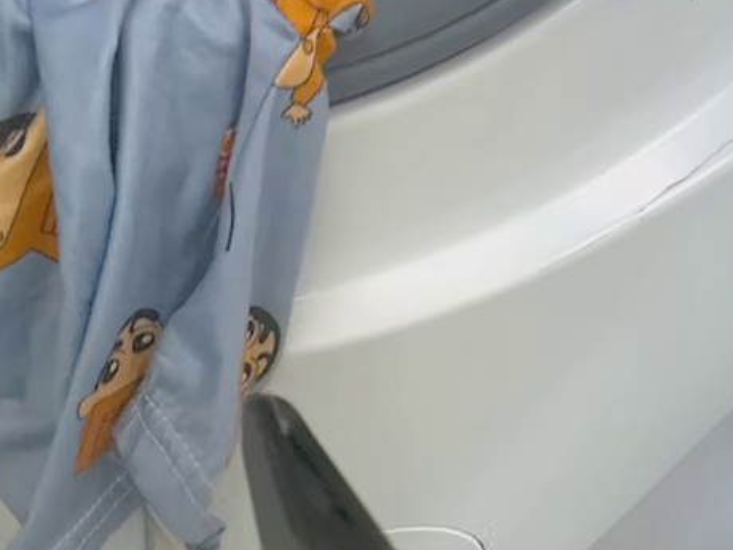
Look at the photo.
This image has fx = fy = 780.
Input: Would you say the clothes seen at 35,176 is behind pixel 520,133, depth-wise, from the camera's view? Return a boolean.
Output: false
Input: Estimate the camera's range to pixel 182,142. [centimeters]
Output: approx. 18.3 cm
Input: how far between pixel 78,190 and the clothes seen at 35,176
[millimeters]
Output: approx. 13 mm
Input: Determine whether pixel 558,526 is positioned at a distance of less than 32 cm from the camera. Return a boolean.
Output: false
